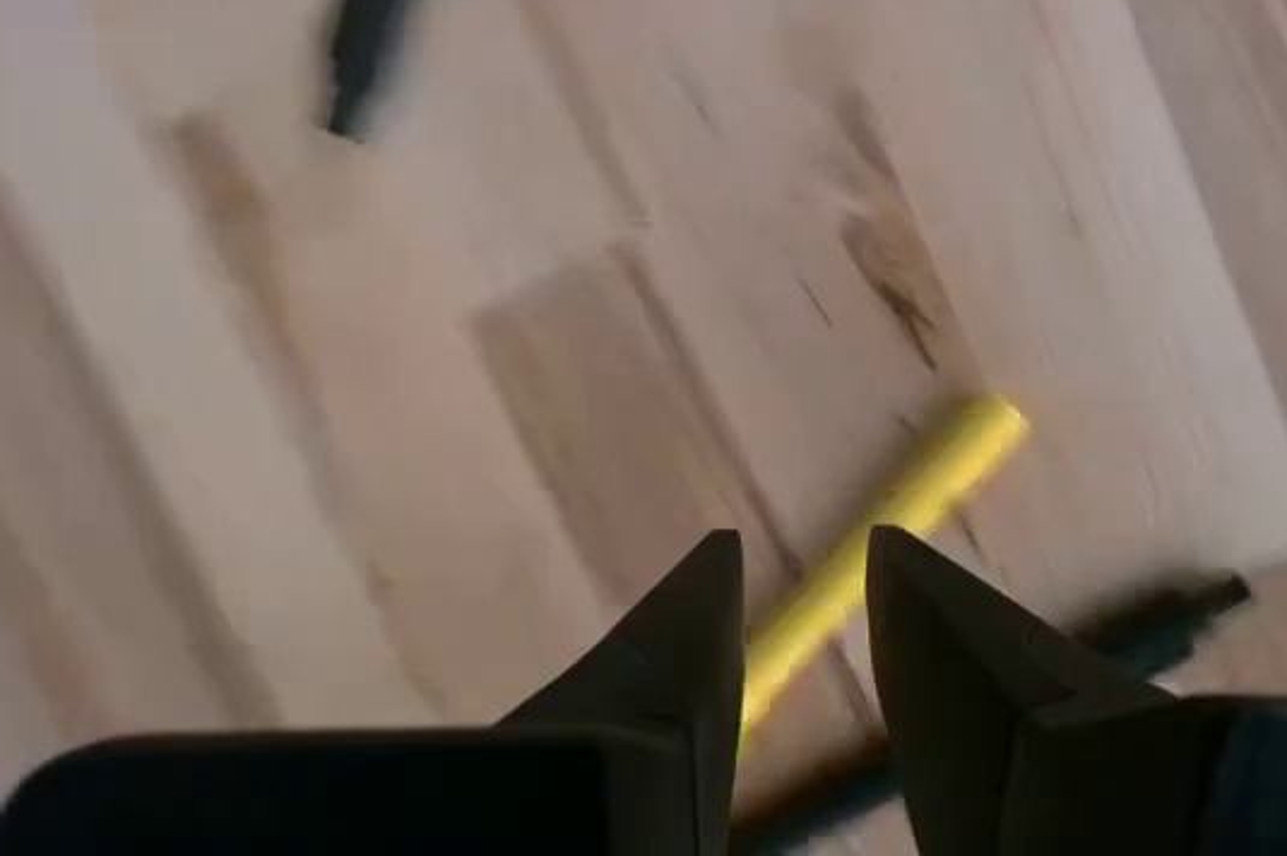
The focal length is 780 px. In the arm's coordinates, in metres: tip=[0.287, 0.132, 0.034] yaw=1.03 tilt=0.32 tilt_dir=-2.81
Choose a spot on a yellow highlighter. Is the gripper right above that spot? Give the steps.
Yellow highlighter: pixel (982, 436)
Spot straight below the gripper: (834, 488)
Gap right in the picture ≈ 0.026 m
Gap up in the picture ≈ 0.012 m
Picture right, in the arm's axes = (cos(yaw), sin(yaw)) = (cos(1.03), sin(1.03)) = (0.515, 0.857)
Picture up, in the arm's axes = (-sin(yaw), cos(yaw)) = (-0.857, 0.515)
Move = gap right × picture right + gap up × picture up = 0.026 × (0.515, 0.857) + 0.012 × (-0.857, 0.515) = (0.003, 0.028) m
New position = tip + move = (0.287, 0.132) + (0.003, 0.028) = (0.290, 0.160) m
Length of the move = √(0.003² + 0.028²) = 0.028 m
Lined up (within 0.02 m)? 0.028 ≥ 0.02, so no
